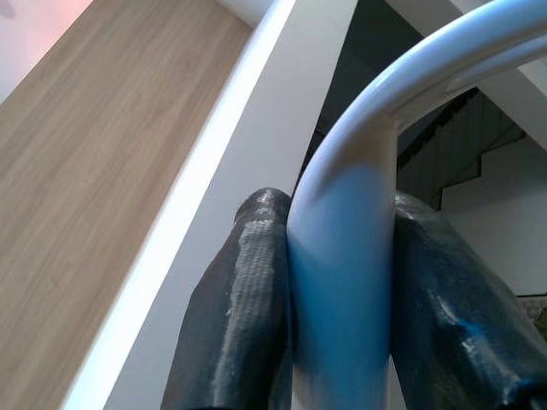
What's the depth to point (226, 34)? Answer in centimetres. roughly 96.9 centimetres
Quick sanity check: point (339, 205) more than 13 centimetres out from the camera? nope
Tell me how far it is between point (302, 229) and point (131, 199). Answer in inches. roughly 31.7 inches
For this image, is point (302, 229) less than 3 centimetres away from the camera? nope
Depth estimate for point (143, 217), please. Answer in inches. roughly 32.2 inches
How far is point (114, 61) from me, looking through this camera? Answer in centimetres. roughly 85.1 centimetres
